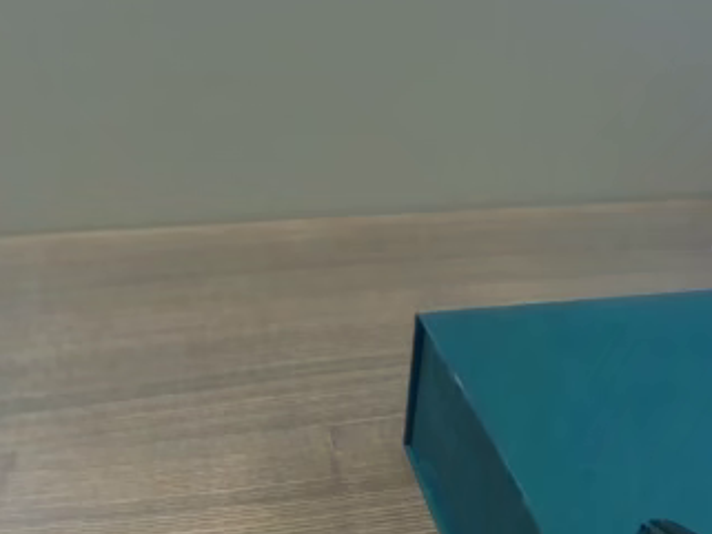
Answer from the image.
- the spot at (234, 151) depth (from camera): 60.0 cm
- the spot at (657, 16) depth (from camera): 63.0 cm
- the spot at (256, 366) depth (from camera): 43.0 cm
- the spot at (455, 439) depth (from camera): 29.8 cm
